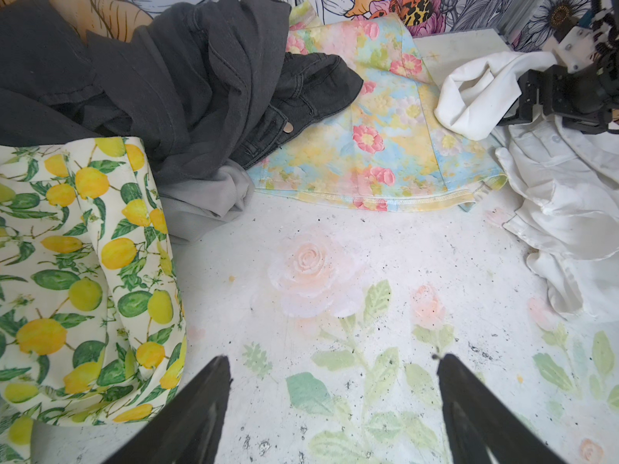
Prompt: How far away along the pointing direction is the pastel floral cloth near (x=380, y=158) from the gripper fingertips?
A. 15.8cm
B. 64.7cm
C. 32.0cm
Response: C

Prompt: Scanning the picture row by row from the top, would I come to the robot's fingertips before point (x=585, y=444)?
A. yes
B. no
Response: A

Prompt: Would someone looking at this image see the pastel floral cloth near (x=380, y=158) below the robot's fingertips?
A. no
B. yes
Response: A

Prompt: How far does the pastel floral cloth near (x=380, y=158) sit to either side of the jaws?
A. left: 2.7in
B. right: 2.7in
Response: B

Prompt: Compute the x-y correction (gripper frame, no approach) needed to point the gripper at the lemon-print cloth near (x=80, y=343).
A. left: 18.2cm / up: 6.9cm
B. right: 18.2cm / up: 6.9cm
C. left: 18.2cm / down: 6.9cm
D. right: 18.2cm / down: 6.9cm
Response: C

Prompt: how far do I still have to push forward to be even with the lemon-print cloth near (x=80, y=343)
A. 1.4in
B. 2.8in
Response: B

